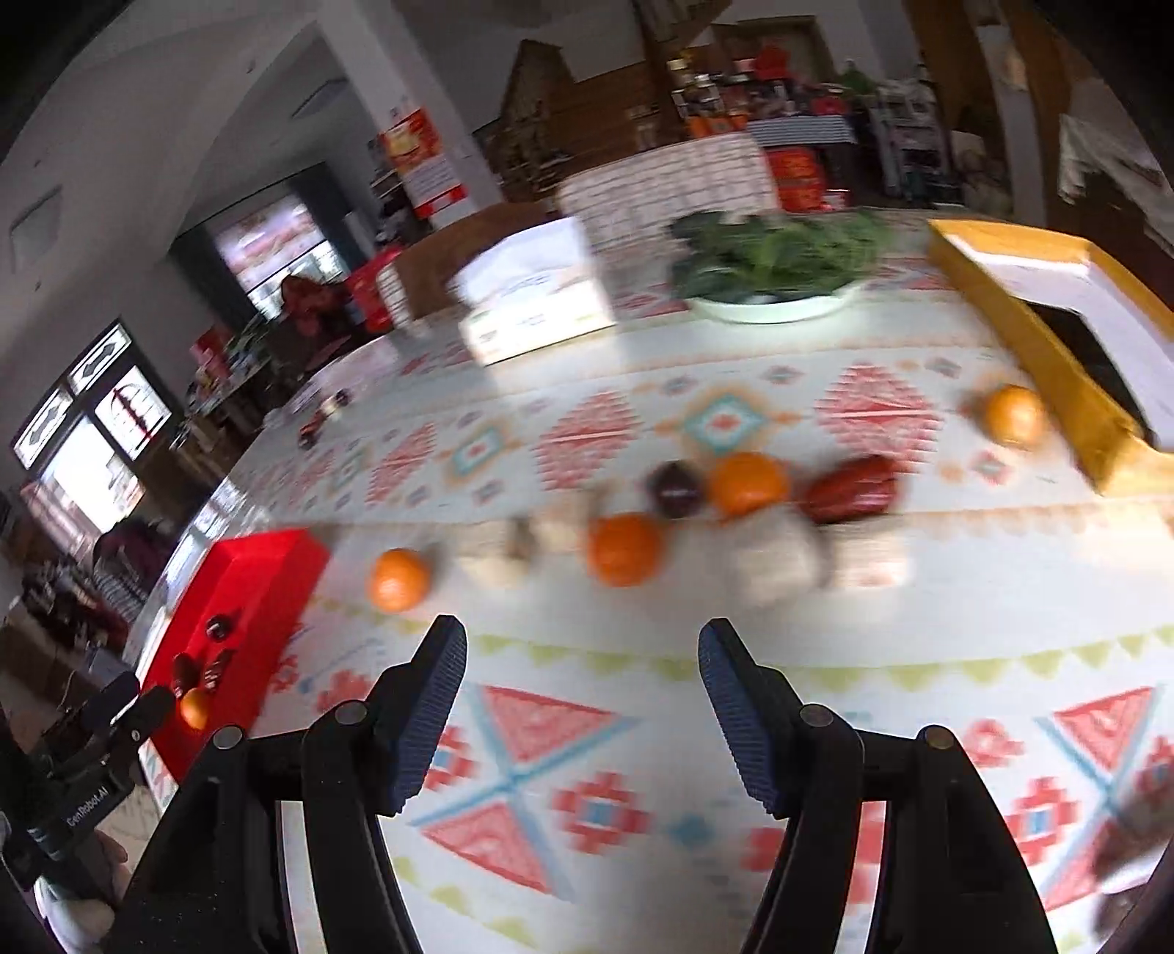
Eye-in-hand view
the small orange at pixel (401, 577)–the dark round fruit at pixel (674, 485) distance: 6.0 inches.
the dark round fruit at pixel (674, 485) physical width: 1.0 inches.
